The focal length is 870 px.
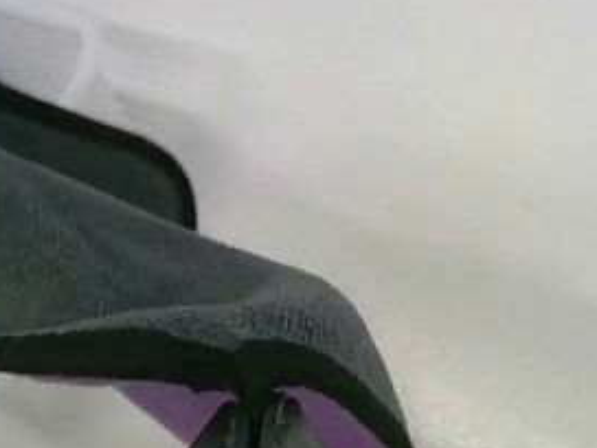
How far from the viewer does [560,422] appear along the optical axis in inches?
15.22

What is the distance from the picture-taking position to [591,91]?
453mm

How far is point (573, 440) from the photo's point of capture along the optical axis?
38.1 cm

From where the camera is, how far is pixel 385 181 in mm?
487

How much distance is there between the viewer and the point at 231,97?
1.858 feet

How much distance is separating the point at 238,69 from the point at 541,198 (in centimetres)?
22.8

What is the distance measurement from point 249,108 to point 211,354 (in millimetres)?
423

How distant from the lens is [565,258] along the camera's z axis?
1.379 feet

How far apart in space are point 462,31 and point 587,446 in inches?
9.72

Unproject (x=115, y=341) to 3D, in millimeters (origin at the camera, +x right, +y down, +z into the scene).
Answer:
(-32, 21, 150)

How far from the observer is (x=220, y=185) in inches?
21.26

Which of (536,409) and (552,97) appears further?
(552,97)

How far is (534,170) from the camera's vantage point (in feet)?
1.470

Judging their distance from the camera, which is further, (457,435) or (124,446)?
(124,446)

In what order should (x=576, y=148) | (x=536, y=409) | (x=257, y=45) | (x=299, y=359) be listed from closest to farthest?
(x=299, y=359) < (x=536, y=409) < (x=576, y=148) < (x=257, y=45)

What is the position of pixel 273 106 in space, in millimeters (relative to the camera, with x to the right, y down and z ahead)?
(-16, -72, 548)

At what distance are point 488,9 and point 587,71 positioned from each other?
75 millimetres

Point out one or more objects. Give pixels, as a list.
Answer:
- white mesh basket (25, 38)
